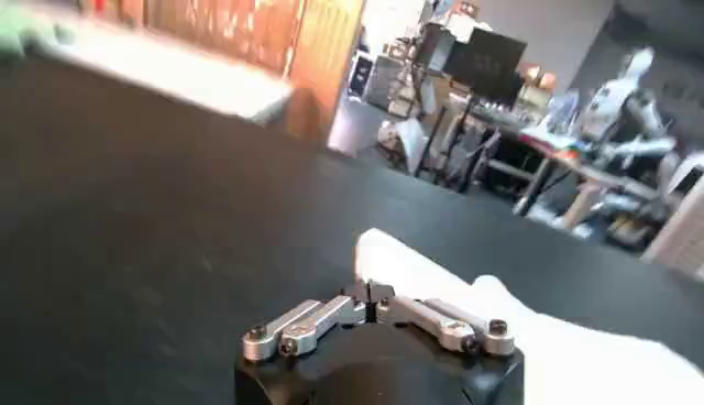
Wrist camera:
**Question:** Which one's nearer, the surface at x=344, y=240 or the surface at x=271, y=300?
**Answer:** That's the surface at x=271, y=300.

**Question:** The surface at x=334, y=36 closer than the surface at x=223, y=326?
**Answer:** No

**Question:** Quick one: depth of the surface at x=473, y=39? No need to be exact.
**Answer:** I'd say 2227 millimeters.

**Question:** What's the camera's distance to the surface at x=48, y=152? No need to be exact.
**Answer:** Roughly 339 millimeters from the viewpoint.

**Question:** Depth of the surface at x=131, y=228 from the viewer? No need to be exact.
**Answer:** Maybe 281 millimeters.

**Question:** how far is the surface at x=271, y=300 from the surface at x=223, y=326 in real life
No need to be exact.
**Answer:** I'd say 41 millimeters.

